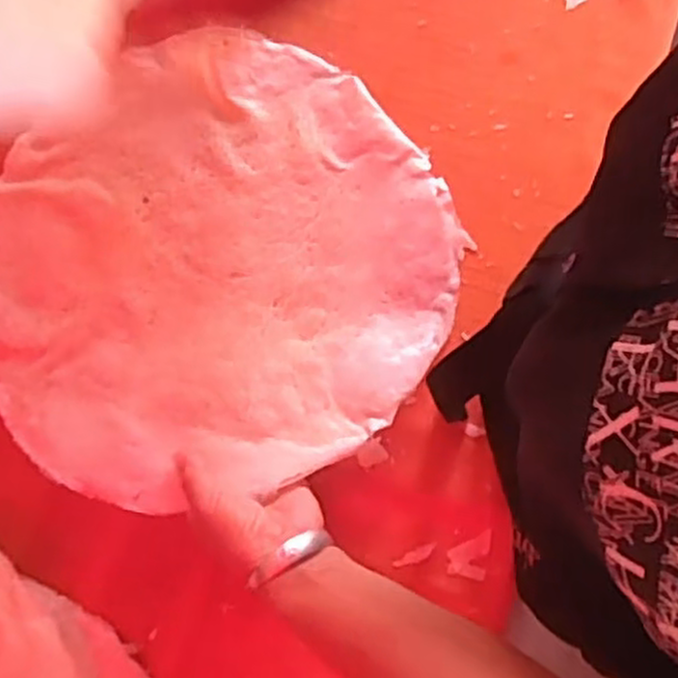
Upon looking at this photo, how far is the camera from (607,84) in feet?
1.893

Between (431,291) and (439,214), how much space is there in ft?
0.190

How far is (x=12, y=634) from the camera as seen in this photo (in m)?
0.535

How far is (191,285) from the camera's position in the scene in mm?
575

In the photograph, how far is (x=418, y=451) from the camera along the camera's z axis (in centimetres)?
55.5

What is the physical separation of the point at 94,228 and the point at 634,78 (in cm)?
43.1

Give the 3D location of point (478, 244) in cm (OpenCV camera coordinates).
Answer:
(10.5, -7.4, 57.1)

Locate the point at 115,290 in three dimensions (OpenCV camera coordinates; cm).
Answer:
(-16.5, -4.0, 57.5)

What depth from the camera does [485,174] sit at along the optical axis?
576 mm

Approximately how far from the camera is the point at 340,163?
57.9 cm

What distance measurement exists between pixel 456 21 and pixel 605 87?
0.127 m

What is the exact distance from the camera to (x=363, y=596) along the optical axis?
0.448 m

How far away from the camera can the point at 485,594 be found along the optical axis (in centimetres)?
55.1

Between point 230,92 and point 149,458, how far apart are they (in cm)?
28.1

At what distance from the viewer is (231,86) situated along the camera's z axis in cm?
58.8

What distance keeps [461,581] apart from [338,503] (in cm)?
10.0

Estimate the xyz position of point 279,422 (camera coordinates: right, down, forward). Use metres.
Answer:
(-0.040, 0.054, 0.541)
